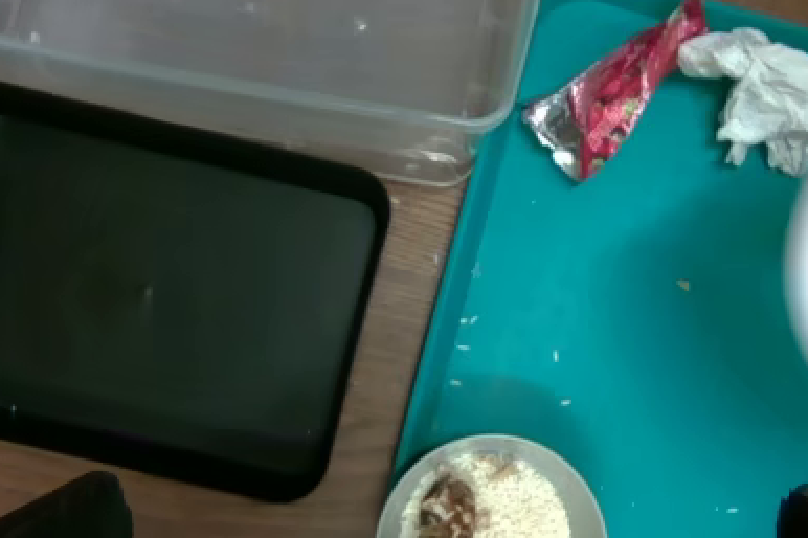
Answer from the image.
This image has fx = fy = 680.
1. Seen through the front of a slide of this image, which side holds the white tissue, left or right?
right
2. From the camera's view, which side of the white tissue should I push, right or left, to slide it away from the red wrapper?
left
3. With x increasing rightward, is the step dx from the teal tray at pixel x=643, y=373 to the image centre positive?
no
